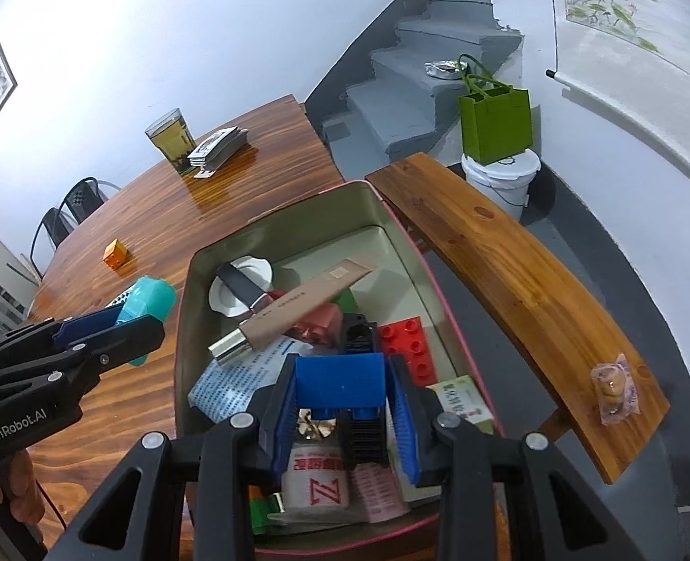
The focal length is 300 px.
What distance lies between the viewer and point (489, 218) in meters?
0.665

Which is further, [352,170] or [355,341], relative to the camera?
[352,170]

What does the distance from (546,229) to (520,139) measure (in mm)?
407

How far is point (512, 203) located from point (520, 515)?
47.11 inches

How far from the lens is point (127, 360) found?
11.3 centimetres

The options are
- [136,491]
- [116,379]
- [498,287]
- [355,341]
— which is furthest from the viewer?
[498,287]

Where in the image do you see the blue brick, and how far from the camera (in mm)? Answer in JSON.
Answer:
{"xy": [341, 378], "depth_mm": 103}

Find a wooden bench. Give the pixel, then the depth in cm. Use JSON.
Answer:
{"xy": [513, 265], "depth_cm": 57.3}

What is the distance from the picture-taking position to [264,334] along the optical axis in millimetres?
182

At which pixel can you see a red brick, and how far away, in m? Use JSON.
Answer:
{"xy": [407, 344], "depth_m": 0.190}

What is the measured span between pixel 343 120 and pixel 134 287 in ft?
6.309

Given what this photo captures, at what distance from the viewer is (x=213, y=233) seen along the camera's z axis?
14.76 inches

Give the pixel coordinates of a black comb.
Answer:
(362,423)

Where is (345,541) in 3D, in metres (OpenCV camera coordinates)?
(0.000, 0.145, 0.122)

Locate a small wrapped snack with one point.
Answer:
(614, 391)

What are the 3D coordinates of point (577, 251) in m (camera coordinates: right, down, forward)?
(0.938, -0.123, 0.958)

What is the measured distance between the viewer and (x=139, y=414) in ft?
0.769

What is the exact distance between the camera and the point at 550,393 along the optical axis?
422mm

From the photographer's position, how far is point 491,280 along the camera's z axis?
568mm

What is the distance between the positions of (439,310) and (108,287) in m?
0.504

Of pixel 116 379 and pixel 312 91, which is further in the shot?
pixel 312 91

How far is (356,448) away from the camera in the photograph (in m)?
0.136
